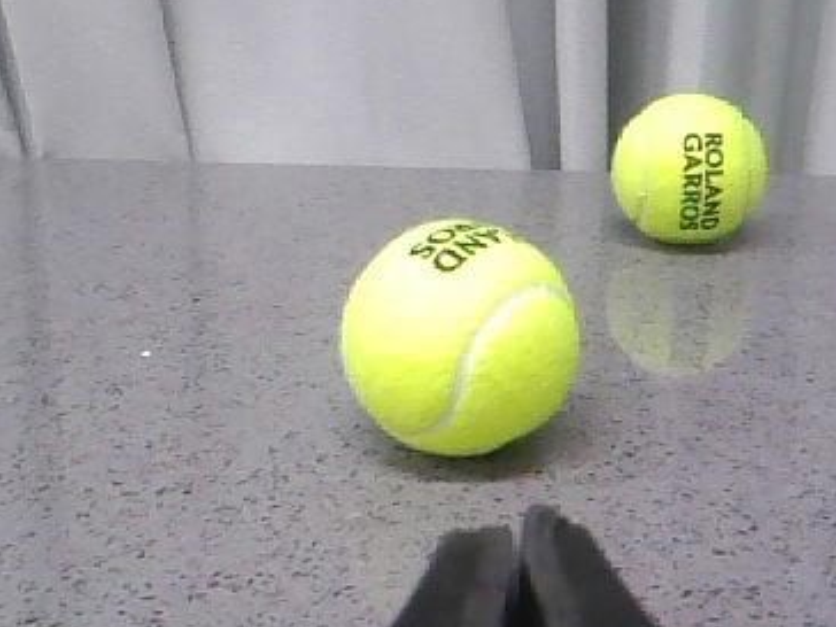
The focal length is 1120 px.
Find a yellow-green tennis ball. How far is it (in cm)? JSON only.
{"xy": [687, 171], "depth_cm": 49.0}
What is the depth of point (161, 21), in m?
0.64
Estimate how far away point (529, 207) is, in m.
0.59
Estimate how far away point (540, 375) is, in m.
0.31
